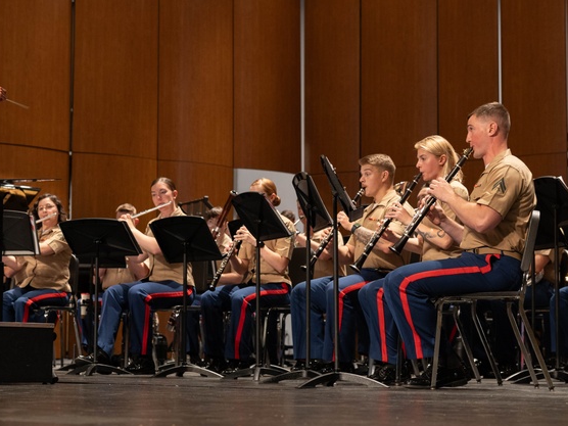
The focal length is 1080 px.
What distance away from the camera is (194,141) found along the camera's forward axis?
932 cm

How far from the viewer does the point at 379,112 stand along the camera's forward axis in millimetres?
9875

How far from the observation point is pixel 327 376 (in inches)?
172

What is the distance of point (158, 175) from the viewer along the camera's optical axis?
9.09 m

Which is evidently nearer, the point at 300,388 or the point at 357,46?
the point at 300,388

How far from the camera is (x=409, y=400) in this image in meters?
3.01

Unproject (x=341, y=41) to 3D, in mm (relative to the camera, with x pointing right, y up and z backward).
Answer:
(542, 1615, -10109)

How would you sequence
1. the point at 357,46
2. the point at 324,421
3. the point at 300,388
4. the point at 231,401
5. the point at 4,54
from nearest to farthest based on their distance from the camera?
the point at 324,421
the point at 231,401
the point at 300,388
the point at 4,54
the point at 357,46

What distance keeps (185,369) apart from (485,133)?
2.15m

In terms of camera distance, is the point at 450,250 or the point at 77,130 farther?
the point at 77,130

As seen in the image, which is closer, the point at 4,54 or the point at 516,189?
the point at 516,189

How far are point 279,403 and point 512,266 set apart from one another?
182 cm

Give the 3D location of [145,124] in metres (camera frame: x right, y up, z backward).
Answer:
(-1.17, 0.75, -9.03)

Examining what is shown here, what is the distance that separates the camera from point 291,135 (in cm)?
1019

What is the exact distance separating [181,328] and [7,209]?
4.96ft

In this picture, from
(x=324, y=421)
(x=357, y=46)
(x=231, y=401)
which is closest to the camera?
(x=324, y=421)

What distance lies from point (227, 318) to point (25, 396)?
398 centimetres

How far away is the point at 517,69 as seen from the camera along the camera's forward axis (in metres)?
9.25

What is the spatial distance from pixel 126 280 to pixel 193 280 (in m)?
0.46

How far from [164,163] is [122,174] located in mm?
458

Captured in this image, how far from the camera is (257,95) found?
9861 mm

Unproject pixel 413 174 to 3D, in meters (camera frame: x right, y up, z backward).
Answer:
(1.13, 0.34, -9.47)

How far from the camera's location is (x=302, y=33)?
10.4 meters
